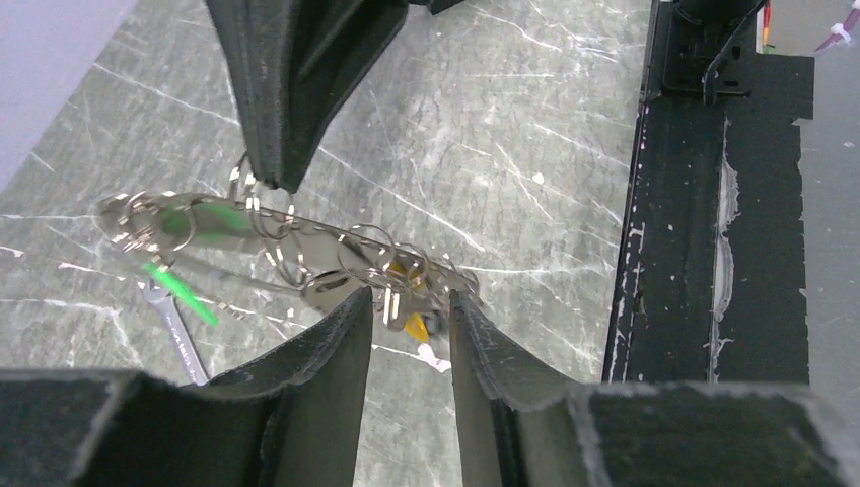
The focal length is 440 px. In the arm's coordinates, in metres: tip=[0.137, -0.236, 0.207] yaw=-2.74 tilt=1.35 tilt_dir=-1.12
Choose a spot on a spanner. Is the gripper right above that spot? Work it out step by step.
Spanner: pixel (156, 294)
Going straight down, the gripper lands at: (477, 386)
Error right in the image ≈ -0.302 m
Error up in the image ≈ 0.089 m
Image right, in the arm's axes = (cos(yaw), sin(yaw)) = (cos(-2.74), sin(-2.74)) = (-0.920, -0.391)
Image up, in the arm's axes = (-sin(yaw), cos(yaw)) = (0.391, -0.920)
Move = error right * image right + error up * image up = -0.302 * (-0.920, -0.391) + 0.089 * (0.391, -0.920) = (0.313, 0.036) m
New position = tip + move = (0.137, -0.236) + (0.313, 0.036) = (0.450, -0.200) m
Length of the move = sqrt(0.313^2 + 0.036^2) = 0.315 m
Lined up (within 0.02 m)? 0.315 >= 0.02, so no
